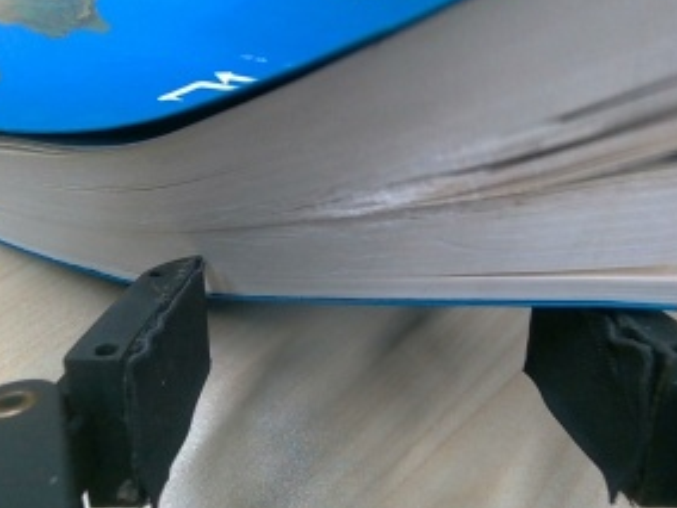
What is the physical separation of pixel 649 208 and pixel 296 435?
9.0cm

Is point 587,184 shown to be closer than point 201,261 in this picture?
Yes

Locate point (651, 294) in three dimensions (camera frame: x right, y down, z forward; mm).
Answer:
(45, 6, 76)

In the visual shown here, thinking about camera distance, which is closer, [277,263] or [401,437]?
[277,263]

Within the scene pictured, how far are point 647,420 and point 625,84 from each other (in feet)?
0.137

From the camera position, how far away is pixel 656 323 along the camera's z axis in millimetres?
72

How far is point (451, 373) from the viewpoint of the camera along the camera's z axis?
5.39 inches

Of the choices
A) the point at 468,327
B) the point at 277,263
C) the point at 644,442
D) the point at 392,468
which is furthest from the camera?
the point at 468,327

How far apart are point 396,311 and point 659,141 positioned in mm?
85

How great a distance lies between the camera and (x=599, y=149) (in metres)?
0.071

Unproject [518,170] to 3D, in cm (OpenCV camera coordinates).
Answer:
(2.6, -1.2, 7.5)

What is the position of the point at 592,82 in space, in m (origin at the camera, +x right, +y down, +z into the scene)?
(0.032, -0.022, 0.066)

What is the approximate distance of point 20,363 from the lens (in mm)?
127

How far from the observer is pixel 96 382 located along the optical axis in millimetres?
63

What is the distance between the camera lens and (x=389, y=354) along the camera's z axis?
138mm

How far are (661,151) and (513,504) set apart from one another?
8.8 centimetres

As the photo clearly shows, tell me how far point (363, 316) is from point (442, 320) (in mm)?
22

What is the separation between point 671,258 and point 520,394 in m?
0.070

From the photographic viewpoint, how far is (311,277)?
95mm

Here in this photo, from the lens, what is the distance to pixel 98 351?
67mm

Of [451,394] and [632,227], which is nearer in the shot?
[632,227]

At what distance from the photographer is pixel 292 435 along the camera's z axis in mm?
125

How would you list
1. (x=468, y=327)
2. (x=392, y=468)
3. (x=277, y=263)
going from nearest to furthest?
(x=277, y=263) → (x=392, y=468) → (x=468, y=327)
